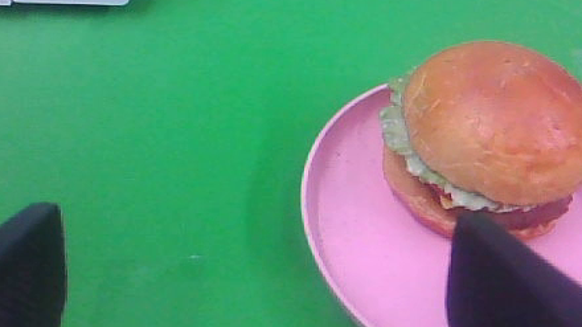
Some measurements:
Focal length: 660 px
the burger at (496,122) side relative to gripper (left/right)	Right
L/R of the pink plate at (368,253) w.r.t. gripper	Right
